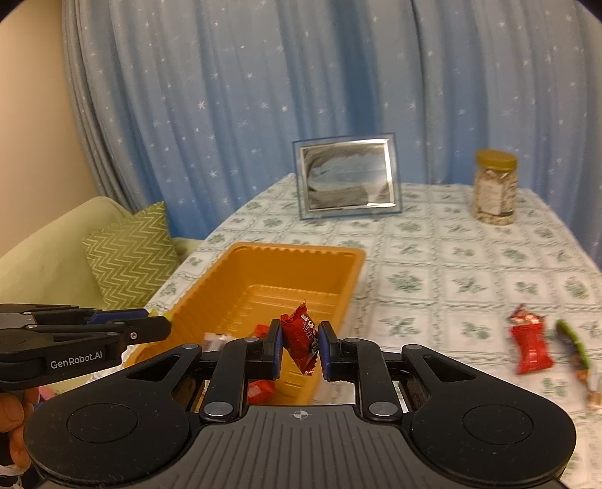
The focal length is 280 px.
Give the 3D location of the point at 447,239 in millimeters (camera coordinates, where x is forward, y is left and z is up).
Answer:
(466, -269, 39)

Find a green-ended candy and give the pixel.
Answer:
[574,348]

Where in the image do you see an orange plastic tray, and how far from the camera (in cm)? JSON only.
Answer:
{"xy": [331, 263], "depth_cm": 39.0}

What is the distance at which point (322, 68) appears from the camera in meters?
0.666

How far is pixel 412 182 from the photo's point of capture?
73.9 cm

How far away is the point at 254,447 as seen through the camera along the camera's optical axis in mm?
45

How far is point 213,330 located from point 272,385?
15.2 cm

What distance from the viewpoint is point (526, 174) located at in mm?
586

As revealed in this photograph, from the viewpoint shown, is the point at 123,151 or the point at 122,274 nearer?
the point at 122,274

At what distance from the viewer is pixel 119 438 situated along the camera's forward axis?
0.131 ft

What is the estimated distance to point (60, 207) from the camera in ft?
3.282

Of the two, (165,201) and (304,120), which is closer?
(304,120)

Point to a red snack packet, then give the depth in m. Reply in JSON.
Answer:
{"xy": [531, 344], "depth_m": 0.224}

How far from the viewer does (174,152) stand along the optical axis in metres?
1.030

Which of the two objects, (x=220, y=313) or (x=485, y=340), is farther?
(x=220, y=313)

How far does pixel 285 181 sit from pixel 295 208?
19.2 centimetres

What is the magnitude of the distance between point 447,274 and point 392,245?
121 millimetres

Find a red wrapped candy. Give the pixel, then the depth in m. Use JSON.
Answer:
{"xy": [301, 337], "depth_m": 0.125}

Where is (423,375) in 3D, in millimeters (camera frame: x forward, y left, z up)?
(69, -35, -33)

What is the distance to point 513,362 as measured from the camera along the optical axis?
0.239 meters

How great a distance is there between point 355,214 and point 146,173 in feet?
3.440
